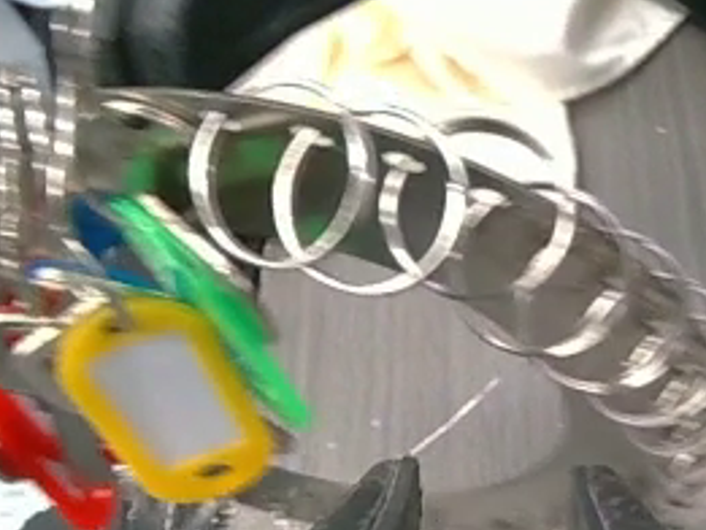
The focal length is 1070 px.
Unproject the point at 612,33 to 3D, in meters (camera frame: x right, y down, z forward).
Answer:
(0.146, -0.129, 0.592)

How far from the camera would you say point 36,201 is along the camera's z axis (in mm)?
139

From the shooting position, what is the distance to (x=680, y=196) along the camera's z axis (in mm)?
526

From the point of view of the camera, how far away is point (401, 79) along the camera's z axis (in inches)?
24.69

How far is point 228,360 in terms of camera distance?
152 mm

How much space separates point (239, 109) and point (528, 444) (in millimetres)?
361

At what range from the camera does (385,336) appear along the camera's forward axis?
52.9 centimetres

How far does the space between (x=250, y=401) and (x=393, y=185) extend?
0.046 metres

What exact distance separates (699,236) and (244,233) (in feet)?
1.359

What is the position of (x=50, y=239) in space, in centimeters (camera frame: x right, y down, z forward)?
(-3.8, -0.3, 14.3)

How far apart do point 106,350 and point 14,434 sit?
31 millimetres

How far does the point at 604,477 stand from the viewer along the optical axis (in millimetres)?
131

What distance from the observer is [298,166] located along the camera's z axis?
0.430 feet

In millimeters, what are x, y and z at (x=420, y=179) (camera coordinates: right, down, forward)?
(8, -10, 128)

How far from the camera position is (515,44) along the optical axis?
1.902 ft

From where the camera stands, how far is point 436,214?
0.128m
